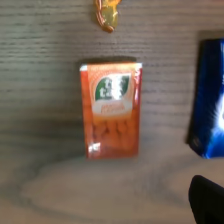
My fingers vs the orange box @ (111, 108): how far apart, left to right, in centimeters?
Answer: About 1.1 centimeters right, I think.
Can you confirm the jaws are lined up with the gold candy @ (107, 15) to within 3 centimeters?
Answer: No.
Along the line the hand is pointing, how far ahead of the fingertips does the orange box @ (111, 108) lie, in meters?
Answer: Still 0.043 meters.
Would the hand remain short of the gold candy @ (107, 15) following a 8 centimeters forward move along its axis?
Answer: No.
